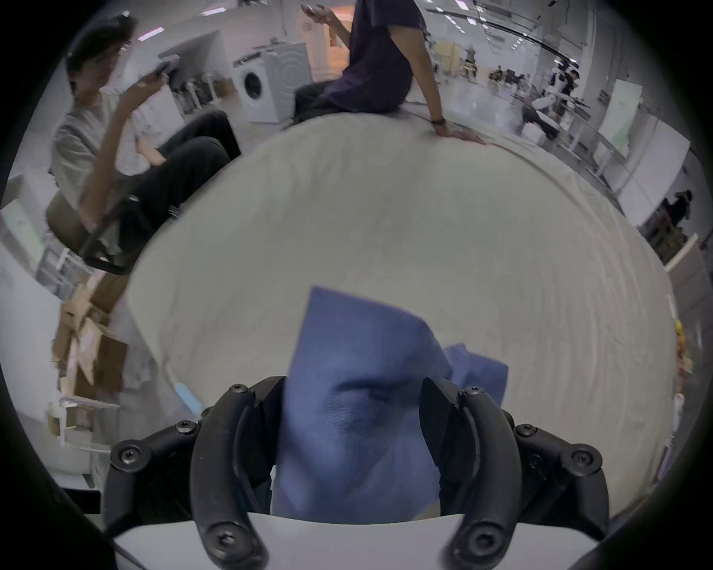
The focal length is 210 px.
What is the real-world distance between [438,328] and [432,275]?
0.07 m

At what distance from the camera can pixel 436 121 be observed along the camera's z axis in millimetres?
489

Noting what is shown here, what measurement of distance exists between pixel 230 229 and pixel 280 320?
0.574 ft

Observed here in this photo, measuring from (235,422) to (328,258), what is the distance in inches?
8.42

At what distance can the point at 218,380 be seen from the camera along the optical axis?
0.18m

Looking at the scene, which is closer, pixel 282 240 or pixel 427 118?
pixel 282 240

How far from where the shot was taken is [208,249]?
260 mm

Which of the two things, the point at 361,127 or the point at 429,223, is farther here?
the point at 361,127

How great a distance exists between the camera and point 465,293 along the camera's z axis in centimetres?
23.8

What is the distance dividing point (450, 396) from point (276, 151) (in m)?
0.51

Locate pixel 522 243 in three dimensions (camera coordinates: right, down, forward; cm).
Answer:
(27.4, -7.1, 27.6)

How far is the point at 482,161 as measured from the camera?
0.39 meters

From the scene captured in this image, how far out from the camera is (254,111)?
1598 millimetres

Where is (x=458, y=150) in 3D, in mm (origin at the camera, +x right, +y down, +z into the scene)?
(248, -330, 410)

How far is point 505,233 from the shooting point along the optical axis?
0.28 metres

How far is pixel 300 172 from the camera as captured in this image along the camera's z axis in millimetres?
342

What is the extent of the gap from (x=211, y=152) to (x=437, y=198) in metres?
0.53

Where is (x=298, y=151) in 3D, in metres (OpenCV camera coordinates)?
(-0.126, -0.290, 0.384)

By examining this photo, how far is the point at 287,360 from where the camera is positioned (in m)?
0.20

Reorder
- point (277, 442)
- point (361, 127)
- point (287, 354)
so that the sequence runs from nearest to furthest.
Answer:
point (277, 442) → point (287, 354) → point (361, 127)

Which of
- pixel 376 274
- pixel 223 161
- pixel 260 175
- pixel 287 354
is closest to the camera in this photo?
pixel 287 354

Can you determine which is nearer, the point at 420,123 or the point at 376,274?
the point at 376,274

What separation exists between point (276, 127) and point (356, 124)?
183.1cm
